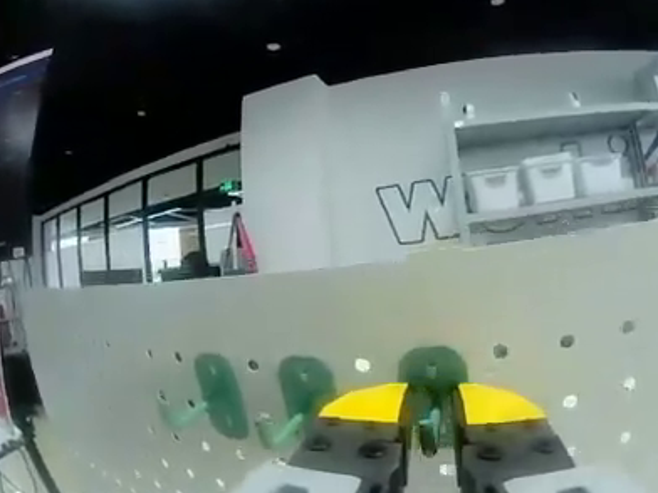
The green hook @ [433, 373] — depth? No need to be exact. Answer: 0.12 m.
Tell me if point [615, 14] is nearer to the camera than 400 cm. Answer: Yes.
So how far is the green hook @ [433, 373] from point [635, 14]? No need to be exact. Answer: 3.15 m.
